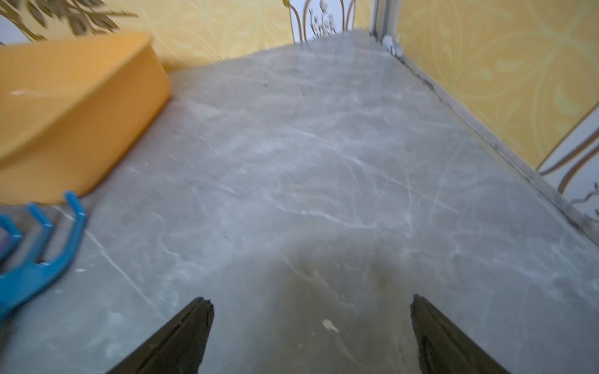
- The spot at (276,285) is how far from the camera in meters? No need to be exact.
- 0.16m
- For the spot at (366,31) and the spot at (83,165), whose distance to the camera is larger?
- the spot at (366,31)
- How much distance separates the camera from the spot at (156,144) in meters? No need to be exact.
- 0.27m
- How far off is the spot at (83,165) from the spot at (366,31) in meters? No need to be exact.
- 0.47m
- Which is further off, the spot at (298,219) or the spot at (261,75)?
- the spot at (261,75)
